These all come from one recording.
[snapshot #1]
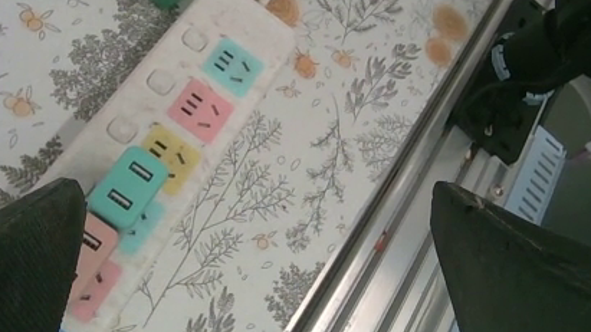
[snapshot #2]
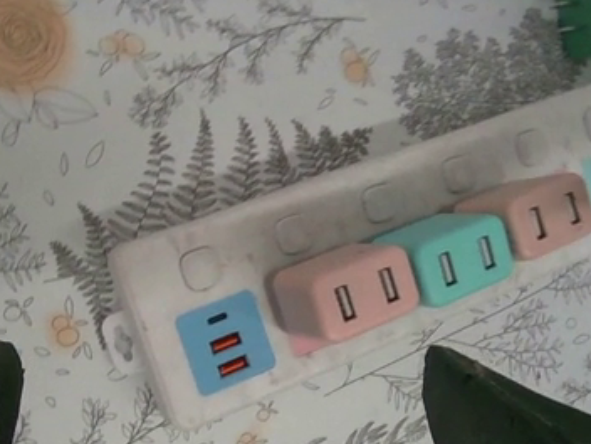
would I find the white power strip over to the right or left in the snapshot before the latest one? left
